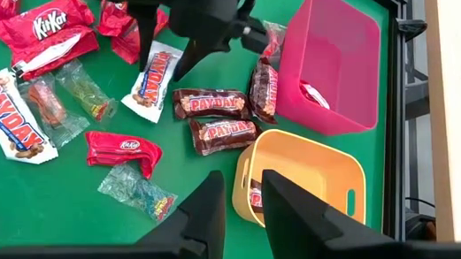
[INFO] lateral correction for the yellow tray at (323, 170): Right
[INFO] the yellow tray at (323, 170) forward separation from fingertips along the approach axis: 25.0 cm
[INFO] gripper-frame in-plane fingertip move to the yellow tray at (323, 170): Right: 13.8 cm; down: 11.9 cm
